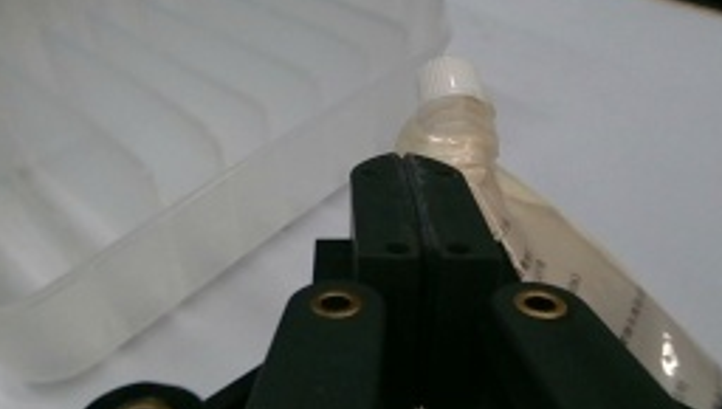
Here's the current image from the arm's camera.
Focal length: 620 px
Estimate depth: the spot at [52, 243].
about 9.7 inches
Depth to the spot at [108, 128], please.
about 10.3 inches
Any idea how far the spot at [52, 243] is from the spot at [520, 94]?
about 9.4 inches
Q: distance between the spot at [108, 128] and the spot at [540, 35]?
about 10.3 inches
which one is more distant the spot at [540, 35] or the spot at [520, 94]
the spot at [540, 35]
What depth would a depth sensor at the camera report for the spot at [328, 348]?
about 2.5 inches
Estimate depth: the spot at [706, 218].
about 10.2 inches
